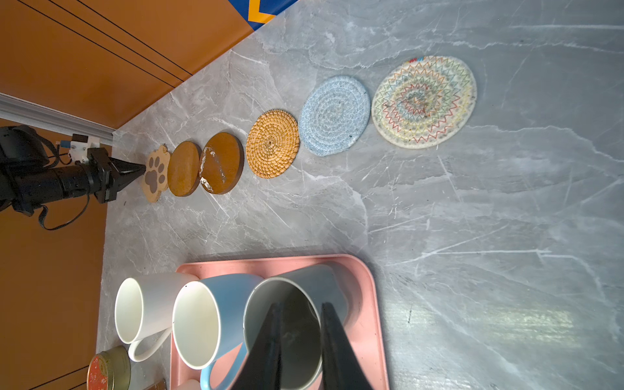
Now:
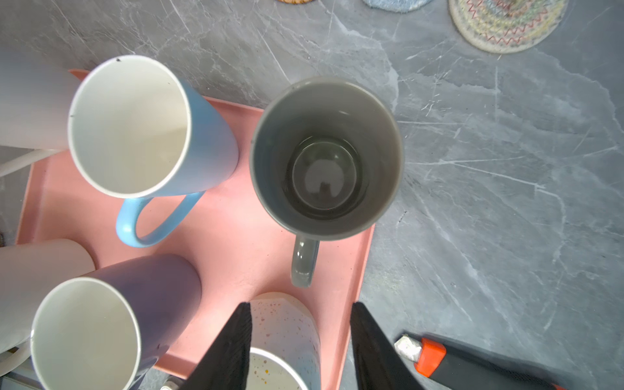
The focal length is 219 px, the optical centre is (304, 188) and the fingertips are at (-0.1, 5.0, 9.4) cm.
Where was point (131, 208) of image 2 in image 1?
[205, 373]
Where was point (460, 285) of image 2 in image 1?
[502, 386]
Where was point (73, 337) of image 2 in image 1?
out of view
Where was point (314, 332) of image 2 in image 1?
out of view
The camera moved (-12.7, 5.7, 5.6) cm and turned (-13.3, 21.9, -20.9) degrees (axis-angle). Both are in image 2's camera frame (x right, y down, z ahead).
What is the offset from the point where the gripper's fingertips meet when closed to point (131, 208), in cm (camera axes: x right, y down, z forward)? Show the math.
Match in image 1: (205, 373)
Lens distortion: small
Without the rotation = (205, 373) rotated by (13.3, -21.9, 20.9) degrees = (36, 277)
Parallax in x = 36 - 131 = -95 px
Pixels from centre = 36 - 304 = -268 px
Depth = (focal length * move right - pixels from centre * move ahead) / parallax = (219 * (-12.7) - (-268) * 5.6) / (-95) = (-2781.3 - (-1500.8)) / (-95) = -1280.5 / (-95) = 13.5 cm
Right of the camera = (x - centre x) * depth / focal length = (131 - 304) * 13.5 / 219 = -10.7 cm
Down from the camera = (y - centre y) * depth / focal length = (208 - 188) * 13.5 / 219 = 1.2 cm
Offset = (right, down, depth) - fingertips = (-10.7, 1.2, 13.5) - (-0.1, 5.0, 9.4) = (-10.6, -3.8, 4.1) cm
Between the fingers? no
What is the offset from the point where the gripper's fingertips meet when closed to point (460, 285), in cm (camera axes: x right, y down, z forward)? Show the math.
Match in image 1: (502, 386)
Lens distortion: small
Without the rotation = (502, 386) rotated by (13.3, -21.9, 20.9) degrees = (321, 314)
Parallax in x = 321 - 460 = -139 px
Pixels from centre = 321 - 304 = 17 px
Depth = (focal length * move right - pixels from centre * move ahead) / parallax = (219 * (-12.7) - 17 * 5.6) / (-139) = (-2781.3 - 95.2) / (-139) = -2876.5 / (-139) = 20.7 cm
Right of the camera ~ 14.7 cm
Down from the camera ~ 8.6 cm
Offset = (right, down, depth) - fingertips = (14.7, 8.6, 20.7) - (-0.1, 5.0, 9.4) = (14.8, 3.6, 11.3) cm
Between the fingers? no
